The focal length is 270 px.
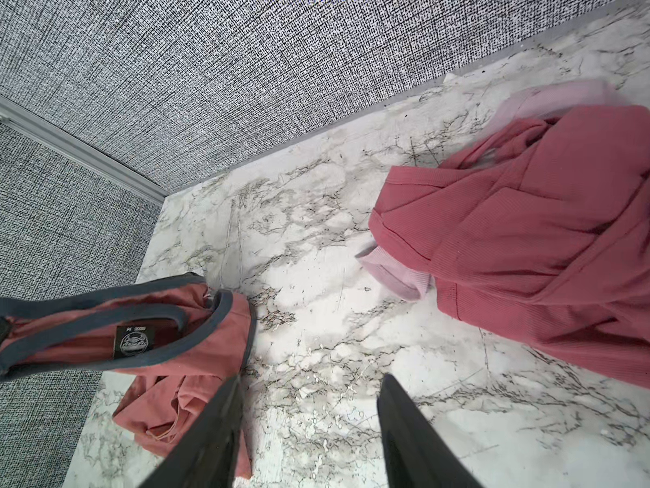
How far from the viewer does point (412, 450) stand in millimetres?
68

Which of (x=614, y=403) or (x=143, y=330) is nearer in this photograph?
(x=614, y=403)

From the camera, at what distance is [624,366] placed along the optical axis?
8.05 inches

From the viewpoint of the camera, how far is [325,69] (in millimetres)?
439

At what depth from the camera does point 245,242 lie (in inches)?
19.97

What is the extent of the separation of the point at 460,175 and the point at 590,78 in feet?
0.618

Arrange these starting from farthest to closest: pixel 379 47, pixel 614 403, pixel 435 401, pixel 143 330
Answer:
1. pixel 379 47
2. pixel 143 330
3. pixel 435 401
4. pixel 614 403

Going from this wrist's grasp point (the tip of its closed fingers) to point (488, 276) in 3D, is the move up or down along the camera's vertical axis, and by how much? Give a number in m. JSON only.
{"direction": "up", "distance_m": 0.025}

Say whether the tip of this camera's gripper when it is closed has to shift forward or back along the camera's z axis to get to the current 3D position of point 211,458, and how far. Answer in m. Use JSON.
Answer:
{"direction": "back", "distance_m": 0.028}

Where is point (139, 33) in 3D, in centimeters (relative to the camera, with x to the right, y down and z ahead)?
(-29.8, -31.6, 41.2)

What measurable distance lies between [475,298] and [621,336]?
93mm

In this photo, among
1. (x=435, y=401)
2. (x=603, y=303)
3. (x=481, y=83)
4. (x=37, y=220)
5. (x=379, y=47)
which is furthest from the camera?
(x=37, y=220)

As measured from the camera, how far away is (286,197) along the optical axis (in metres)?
0.490

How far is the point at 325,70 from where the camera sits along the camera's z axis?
441 mm

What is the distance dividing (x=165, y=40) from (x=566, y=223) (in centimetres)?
56.7

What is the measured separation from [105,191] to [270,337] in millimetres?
662

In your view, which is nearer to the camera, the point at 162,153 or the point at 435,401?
the point at 435,401

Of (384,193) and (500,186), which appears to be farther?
(384,193)

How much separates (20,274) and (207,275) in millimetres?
435

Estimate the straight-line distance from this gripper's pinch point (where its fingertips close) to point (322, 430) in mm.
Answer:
265

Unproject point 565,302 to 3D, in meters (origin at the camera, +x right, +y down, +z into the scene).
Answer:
(0.160, 0.036, 0.191)

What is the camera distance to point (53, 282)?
2.005 ft

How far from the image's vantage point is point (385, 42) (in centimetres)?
39.6

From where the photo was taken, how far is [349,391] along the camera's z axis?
1.032ft

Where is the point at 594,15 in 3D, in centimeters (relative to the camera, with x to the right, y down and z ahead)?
(30.8, -24.4, 31.9)

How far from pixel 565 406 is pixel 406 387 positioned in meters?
0.122

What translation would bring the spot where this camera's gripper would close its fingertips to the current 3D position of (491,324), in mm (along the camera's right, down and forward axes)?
(147, 16, 146)
